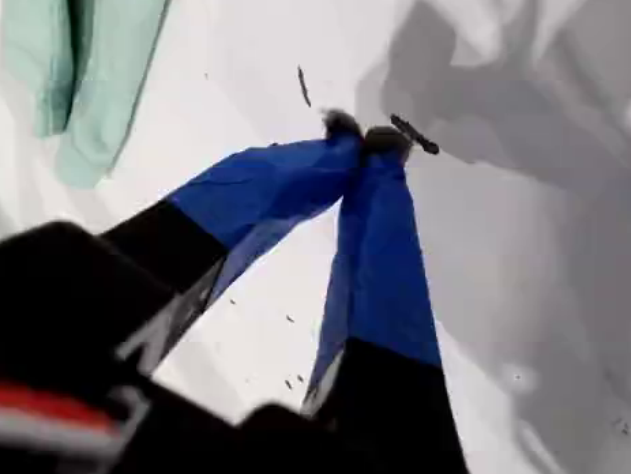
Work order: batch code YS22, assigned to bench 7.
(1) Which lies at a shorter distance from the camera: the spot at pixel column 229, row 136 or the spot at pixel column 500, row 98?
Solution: spot at pixel column 500, row 98
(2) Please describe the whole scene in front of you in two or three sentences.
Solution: My two blue-and-black fingers reach over a white surface, with their dark tips close together beside a small dark stick-like piece. More thin dark bits and specks are scattered around, and a pale teal item with two long parts is at the upper left. A large grey shadow falls across the right side.
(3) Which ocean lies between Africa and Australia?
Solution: The Indian Ocean lies between Africa and Australia.
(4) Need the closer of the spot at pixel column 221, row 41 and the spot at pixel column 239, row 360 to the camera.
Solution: spot at pixel column 221, row 41
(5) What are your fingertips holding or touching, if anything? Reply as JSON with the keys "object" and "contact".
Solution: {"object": "small dark stick-like piece", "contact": "at or very near the fingertips; a firm grasp isn't clear"}
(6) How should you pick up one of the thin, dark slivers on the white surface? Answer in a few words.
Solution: Pinch it gently with the fingertips.
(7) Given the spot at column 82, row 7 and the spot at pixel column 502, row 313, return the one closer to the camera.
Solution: spot at pixel column 502, row 313
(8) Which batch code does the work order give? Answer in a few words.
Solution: Batch code YS22
